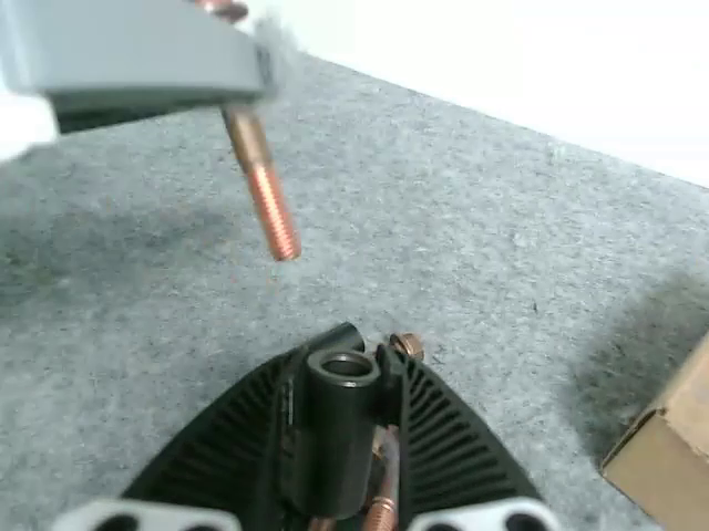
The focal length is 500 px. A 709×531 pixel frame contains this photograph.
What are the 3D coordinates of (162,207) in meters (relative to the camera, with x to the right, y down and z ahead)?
(-0.128, -0.036, 0.312)

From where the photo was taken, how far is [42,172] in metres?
0.33

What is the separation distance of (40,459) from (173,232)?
0.14 meters

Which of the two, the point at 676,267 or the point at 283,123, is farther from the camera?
the point at 283,123

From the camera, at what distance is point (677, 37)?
0.35 metres

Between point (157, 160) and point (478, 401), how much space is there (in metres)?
0.27

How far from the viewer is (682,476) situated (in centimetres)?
17.0

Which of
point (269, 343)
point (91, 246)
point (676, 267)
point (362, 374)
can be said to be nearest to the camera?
point (362, 374)

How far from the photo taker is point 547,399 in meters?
0.23

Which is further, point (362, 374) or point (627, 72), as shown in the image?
point (627, 72)

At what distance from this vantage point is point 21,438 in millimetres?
198

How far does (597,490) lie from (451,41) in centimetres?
37.1

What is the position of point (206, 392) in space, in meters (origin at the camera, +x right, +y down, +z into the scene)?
(-0.071, 0.056, 0.221)

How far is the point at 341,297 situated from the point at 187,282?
8.3cm

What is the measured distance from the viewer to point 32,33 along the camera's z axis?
0.224 feet

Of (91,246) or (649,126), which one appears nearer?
(91,246)

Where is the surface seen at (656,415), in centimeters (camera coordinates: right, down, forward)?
(10.1, 5.2, 17.5)

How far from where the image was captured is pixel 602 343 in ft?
0.87

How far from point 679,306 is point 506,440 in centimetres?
15.0

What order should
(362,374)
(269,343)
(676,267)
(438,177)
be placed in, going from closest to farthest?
(362,374)
(269,343)
(676,267)
(438,177)

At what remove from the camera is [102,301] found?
25.2 centimetres

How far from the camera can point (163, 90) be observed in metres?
0.09

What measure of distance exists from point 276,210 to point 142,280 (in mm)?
152
